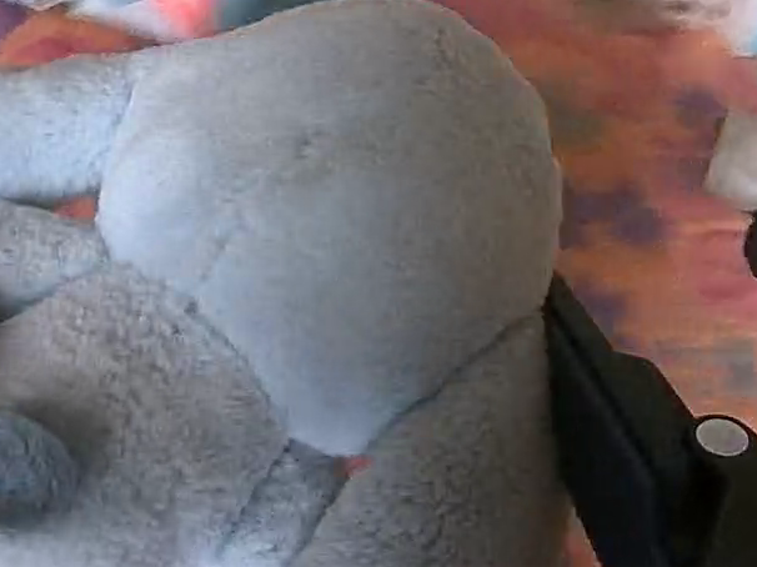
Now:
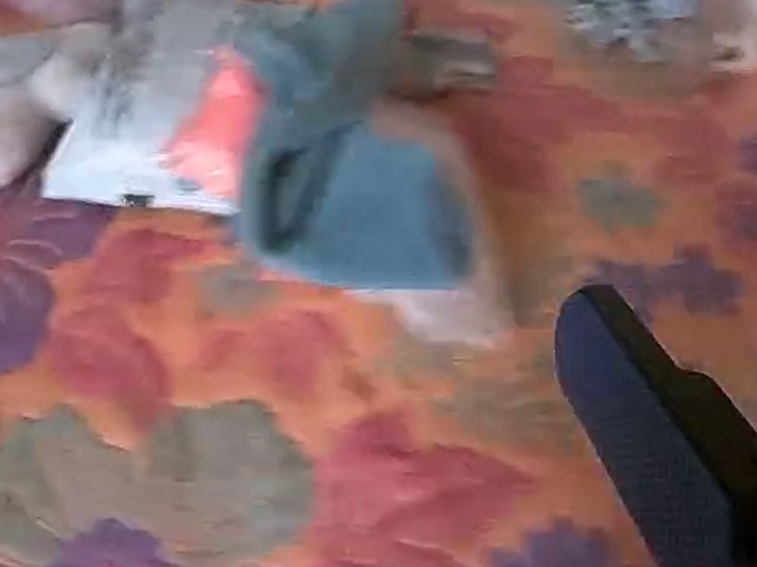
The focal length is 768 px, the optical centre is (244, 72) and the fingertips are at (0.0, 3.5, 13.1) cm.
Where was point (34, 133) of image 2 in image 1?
out of view
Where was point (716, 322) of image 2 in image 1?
[645, 260]
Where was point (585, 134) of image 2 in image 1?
[531, 42]
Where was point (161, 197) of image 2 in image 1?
[88, 5]
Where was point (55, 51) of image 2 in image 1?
out of view
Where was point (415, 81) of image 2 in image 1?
out of view
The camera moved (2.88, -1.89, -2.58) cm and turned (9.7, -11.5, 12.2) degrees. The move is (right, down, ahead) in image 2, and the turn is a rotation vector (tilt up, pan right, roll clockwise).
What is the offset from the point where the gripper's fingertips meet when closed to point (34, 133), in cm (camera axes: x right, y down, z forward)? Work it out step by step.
In image 1: out of view, so can't triangulate
Estimated depth ~ 26.9 cm
Right of the camera ~ -7.6 cm
Down from the camera ~ 2.2 cm
From the fingertips = (right, down, depth) - fingertips = (-7.6, 2.2, 26.9) - (0.0, 3.5, 13.1) = (-7.6, -1.3, 13.8) cm
If I closed now, would that point be between the fingertips? no
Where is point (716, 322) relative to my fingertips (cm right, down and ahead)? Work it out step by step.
In image 1: (645, 260)
Lens distortion: too large to triangulate
Estimated depth ~ 19.6 cm
Right of the camera ~ 14.6 cm
Down from the camera ~ 7.8 cm
From the fingertips = (right, down, depth) - fingertips = (14.6, 7.8, 19.6) - (0.0, 3.5, 13.1) = (14.6, 4.3, 6.5) cm
If I closed now, would that point be between the fingertips? no
